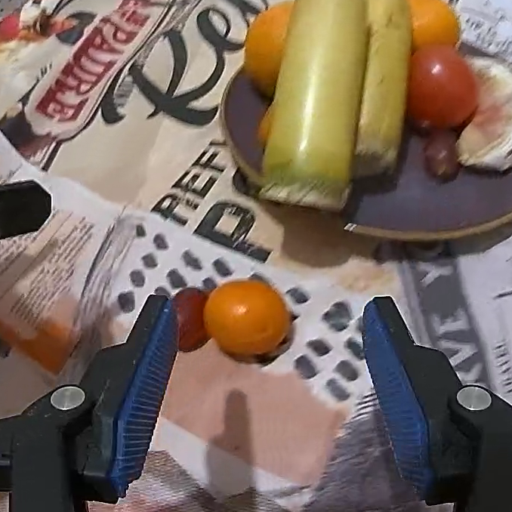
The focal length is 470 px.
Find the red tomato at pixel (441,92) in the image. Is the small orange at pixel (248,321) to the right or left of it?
left
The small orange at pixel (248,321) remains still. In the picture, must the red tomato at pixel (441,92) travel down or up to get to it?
down
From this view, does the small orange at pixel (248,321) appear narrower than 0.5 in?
no
